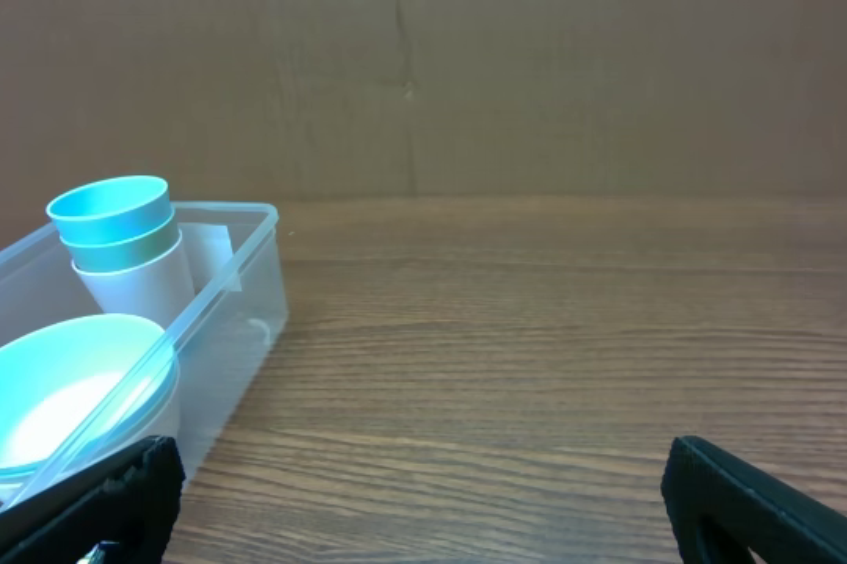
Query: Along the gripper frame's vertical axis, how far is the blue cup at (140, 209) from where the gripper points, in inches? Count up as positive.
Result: -1.1
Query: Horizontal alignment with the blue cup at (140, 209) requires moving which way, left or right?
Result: left
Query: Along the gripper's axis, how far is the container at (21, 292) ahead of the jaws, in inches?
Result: 10.0
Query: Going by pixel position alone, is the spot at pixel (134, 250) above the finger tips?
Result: yes
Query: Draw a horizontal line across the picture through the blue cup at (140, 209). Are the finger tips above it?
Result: no
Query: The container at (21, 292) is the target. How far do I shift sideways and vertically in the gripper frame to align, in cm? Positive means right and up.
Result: [-28.7, -8.8]
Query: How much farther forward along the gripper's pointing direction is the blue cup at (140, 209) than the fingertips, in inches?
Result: 10.2
